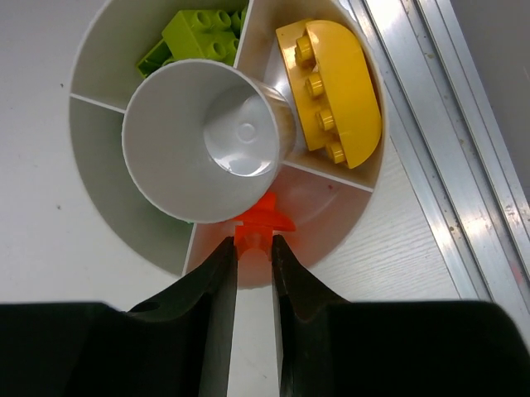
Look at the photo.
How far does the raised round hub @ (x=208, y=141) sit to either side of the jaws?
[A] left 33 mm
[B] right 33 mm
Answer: [A]
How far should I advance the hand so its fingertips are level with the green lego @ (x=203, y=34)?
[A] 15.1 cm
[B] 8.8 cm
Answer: [B]
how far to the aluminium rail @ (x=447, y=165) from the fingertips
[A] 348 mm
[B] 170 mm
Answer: [B]
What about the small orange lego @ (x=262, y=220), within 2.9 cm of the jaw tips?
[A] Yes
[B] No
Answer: [A]
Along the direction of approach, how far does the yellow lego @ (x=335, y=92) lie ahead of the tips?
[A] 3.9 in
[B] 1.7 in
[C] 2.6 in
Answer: [B]
